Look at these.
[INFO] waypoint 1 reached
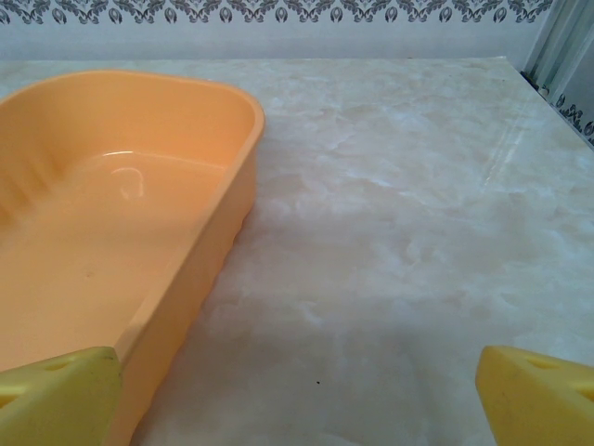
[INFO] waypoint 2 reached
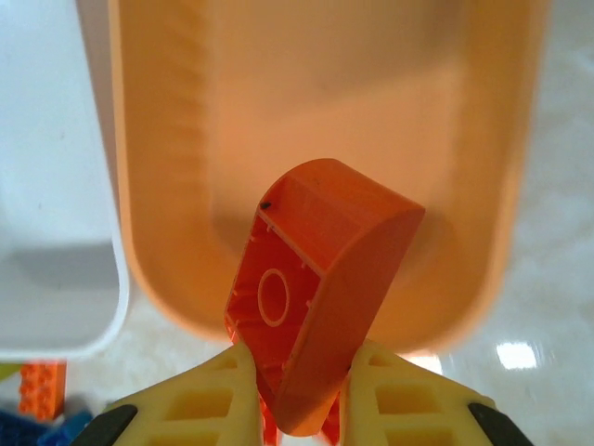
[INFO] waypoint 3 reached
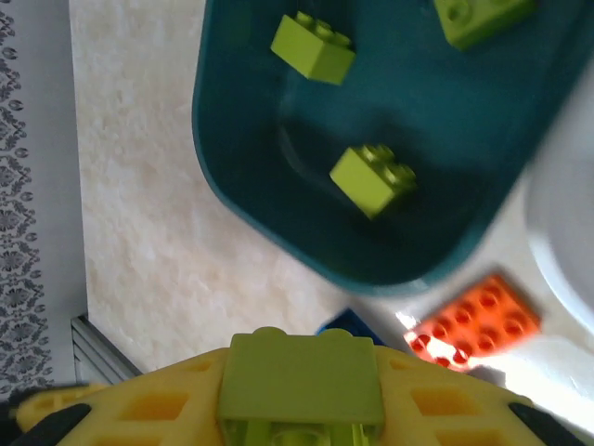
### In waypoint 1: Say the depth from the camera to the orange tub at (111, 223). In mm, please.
about 234 mm

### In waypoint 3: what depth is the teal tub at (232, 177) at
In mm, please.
about 211 mm

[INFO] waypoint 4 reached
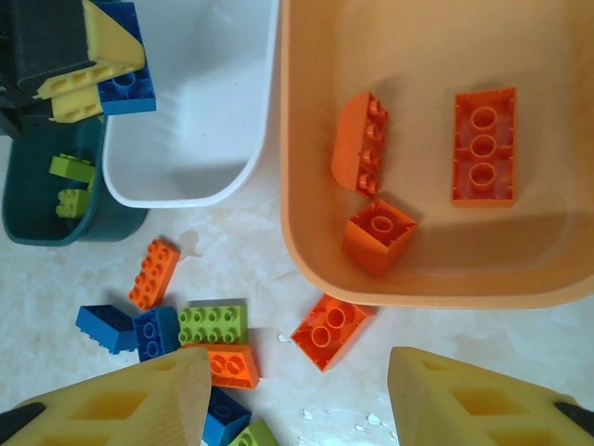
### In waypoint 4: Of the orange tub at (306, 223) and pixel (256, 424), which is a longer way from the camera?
pixel (256, 424)

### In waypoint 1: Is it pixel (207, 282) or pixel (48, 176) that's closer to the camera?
pixel (207, 282)

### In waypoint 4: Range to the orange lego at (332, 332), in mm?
about 232 mm

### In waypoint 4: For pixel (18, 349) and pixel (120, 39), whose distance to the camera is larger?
pixel (18, 349)

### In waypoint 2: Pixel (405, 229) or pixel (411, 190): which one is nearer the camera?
pixel (405, 229)

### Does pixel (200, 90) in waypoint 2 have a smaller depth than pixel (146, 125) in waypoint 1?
yes

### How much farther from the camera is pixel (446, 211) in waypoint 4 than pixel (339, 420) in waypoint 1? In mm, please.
64 mm

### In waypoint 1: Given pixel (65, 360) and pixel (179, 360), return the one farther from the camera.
pixel (179, 360)

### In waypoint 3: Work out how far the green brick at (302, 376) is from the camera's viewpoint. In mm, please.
about 73 mm

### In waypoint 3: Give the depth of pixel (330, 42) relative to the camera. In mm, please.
about 190 mm

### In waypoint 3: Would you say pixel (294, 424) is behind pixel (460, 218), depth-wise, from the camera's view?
no

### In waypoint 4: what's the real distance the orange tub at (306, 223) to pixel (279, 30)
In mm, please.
about 125 mm

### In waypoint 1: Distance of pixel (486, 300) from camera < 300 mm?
yes

